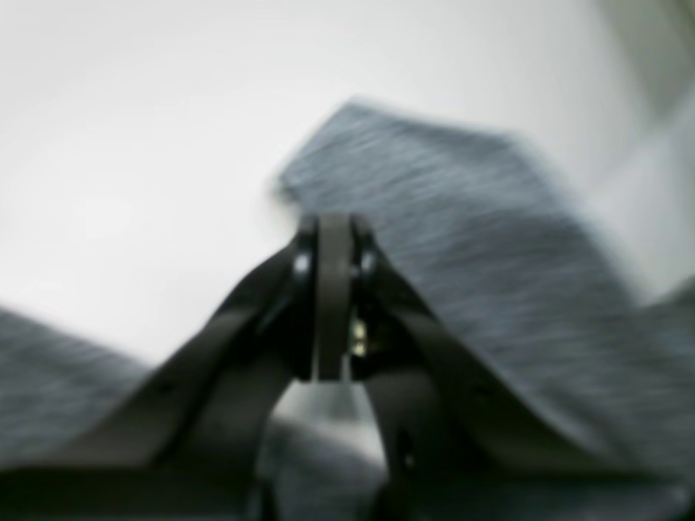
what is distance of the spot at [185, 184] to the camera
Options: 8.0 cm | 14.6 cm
14.6 cm
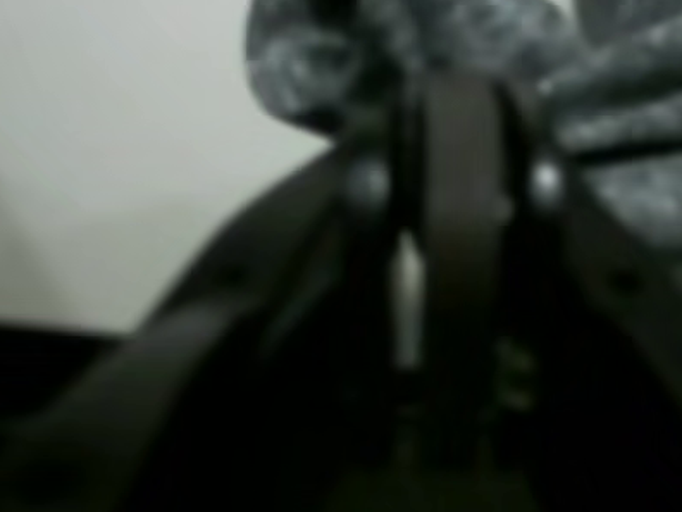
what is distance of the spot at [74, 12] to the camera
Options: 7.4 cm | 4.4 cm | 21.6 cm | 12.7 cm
21.6 cm
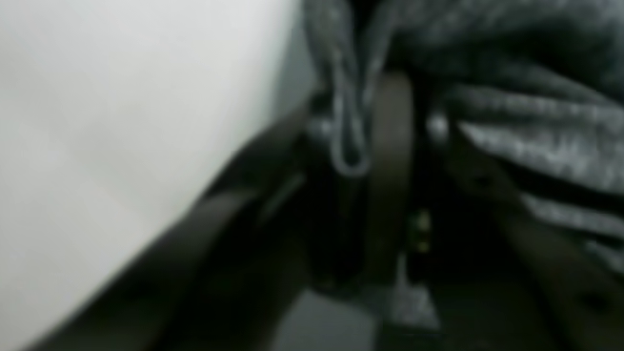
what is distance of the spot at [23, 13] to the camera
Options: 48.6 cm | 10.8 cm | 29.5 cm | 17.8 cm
17.8 cm
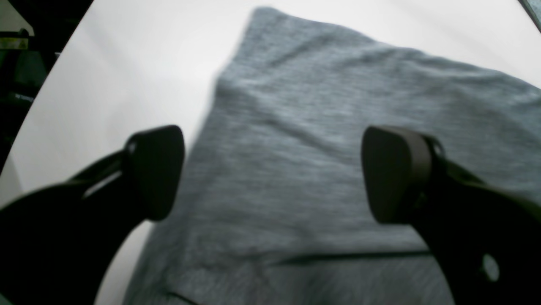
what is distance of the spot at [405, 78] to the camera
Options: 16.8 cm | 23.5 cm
23.5 cm
